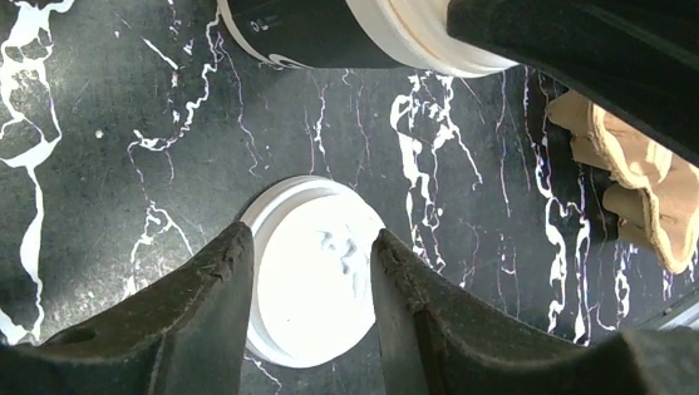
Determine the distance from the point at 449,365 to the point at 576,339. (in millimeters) 426 millimeters
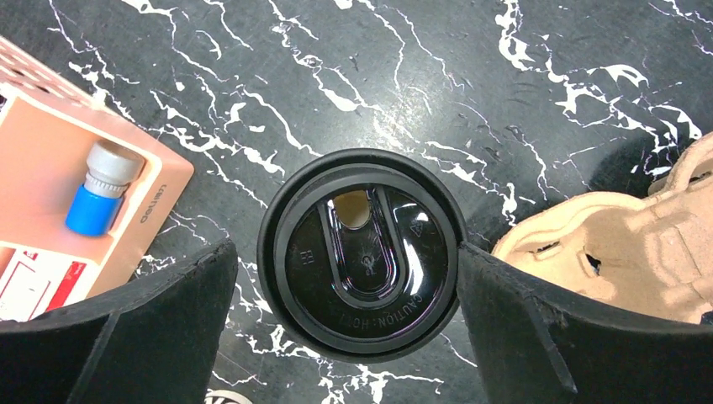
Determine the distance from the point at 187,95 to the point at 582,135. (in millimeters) 286 millimeters
